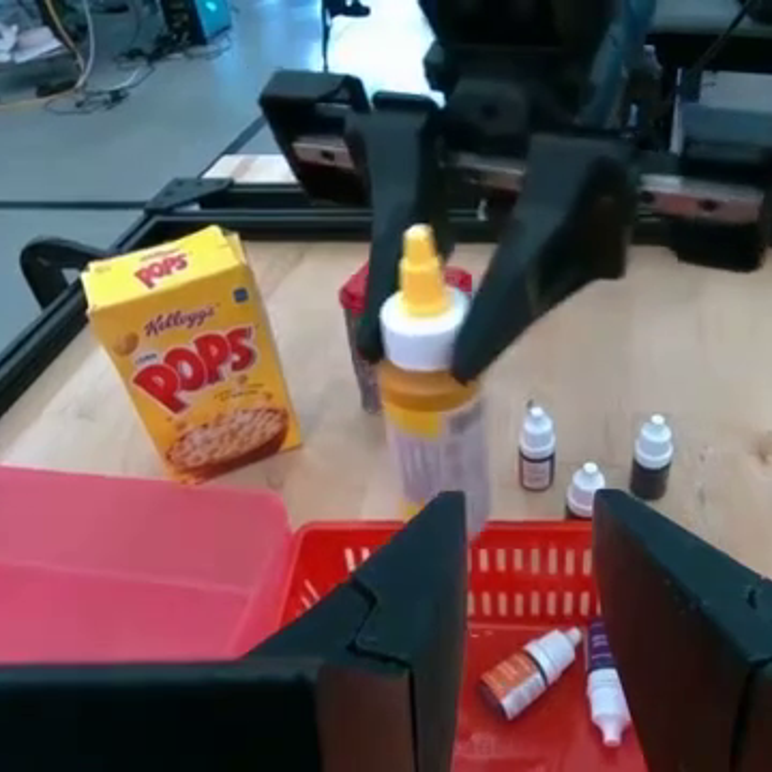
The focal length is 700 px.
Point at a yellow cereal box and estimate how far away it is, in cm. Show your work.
Pixel: (176, 303)
Endpoints: (123, 380), (269, 331)
Span in the image = √((269 - 123)² + (380 - 331)²) = 154 px
Real span ≈ 7.1 cm
Depth = focal length · real span / span in the image = 700 · 7.1 / 154 = 32.3 cm
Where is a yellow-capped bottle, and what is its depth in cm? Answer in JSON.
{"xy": [434, 406], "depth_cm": 21.0}
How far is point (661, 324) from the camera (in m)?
0.46
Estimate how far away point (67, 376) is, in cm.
46.1
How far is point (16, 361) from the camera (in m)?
0.45
